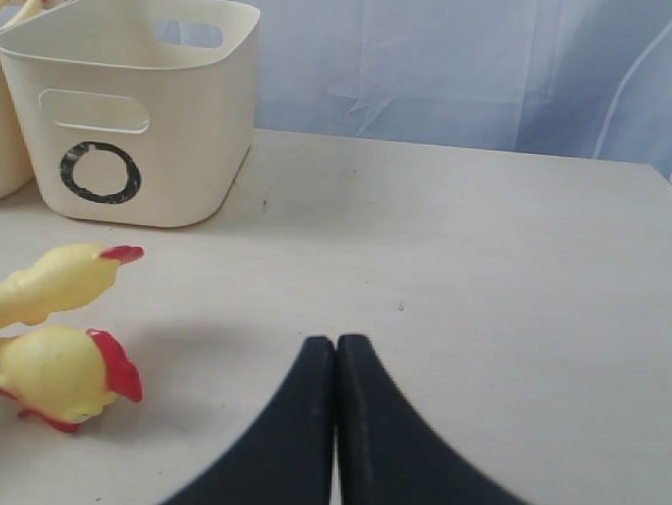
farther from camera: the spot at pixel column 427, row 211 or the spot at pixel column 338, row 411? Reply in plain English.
the spot at pixel column 427, row 211
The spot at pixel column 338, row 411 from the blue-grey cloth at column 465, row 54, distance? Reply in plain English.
Close to 28.0in.
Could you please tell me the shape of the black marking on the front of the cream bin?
A ring
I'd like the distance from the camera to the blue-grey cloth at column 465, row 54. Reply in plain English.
28.6in or so.
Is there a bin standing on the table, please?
Yes, there is a bin standing on the table.
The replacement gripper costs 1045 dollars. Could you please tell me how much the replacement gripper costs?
1045 dollars
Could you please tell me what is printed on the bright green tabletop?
The tabletop is pale beige, not green.
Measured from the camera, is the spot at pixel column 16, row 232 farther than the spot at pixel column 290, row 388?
yes
